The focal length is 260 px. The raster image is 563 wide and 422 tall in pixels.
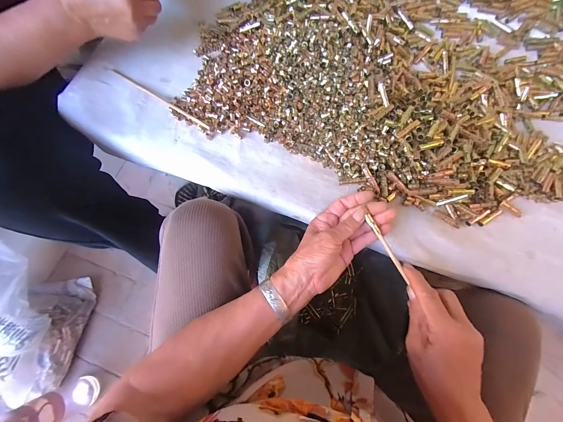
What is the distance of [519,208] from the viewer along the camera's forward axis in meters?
0.382

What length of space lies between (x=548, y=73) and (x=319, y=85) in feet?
1.400

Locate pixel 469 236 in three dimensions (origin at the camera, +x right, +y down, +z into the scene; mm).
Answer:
(268, 36, 368)

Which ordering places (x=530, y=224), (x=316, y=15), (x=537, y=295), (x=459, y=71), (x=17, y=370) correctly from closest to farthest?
1. (x=537, y=295)
2. (x=530, y=224)
3. (x=316, y=15)
4. (x=459, y=71)
5. (x=17, y=370)

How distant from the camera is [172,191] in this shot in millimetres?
837

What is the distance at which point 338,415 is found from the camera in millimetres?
261

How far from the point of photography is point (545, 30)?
482 mm

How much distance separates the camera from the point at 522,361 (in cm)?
31.8

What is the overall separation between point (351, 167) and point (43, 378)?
869mm

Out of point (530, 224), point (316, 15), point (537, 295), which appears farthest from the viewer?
point (316, 15)

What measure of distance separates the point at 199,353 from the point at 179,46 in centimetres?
47.9

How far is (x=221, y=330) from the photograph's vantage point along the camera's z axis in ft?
0.917

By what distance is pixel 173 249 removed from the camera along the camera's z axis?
1.096 ft

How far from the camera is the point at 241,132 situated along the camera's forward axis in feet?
1.345

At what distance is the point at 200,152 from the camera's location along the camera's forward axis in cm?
39.7

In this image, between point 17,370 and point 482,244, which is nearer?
point 482,244

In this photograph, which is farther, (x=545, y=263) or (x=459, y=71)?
(x=459, y=71)

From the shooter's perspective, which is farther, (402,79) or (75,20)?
(402,79)

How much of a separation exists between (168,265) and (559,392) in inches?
47.53

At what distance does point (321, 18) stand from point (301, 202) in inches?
11.74

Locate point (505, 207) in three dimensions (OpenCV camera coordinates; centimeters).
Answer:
(32.2, -0.6, 37.2)

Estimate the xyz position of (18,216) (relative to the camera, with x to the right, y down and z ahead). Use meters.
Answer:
(-0.396, 0.008, 0.389)

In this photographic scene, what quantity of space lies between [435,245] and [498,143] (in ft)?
0.615
